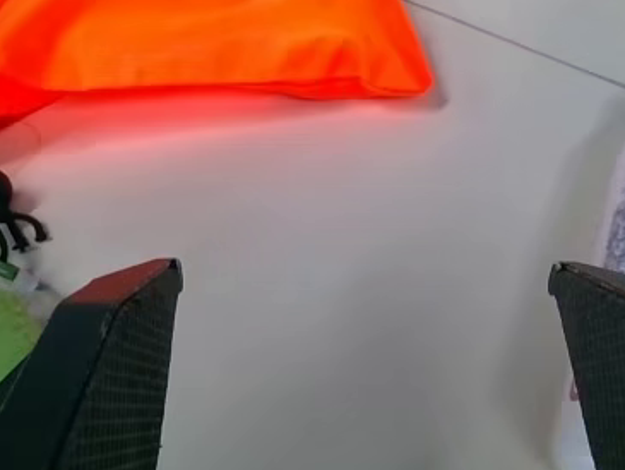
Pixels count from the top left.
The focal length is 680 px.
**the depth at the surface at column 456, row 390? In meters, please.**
approximately 0.173 meters

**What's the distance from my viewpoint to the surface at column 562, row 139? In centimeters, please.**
approximately 24.2 centimeters

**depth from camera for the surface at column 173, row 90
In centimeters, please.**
approximately 27.1 centimeters

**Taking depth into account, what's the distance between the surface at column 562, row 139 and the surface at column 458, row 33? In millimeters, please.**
approximately 81 millimeters

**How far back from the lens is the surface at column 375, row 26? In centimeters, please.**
approximately 25.2 centimeters

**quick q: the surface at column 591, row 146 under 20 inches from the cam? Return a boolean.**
true

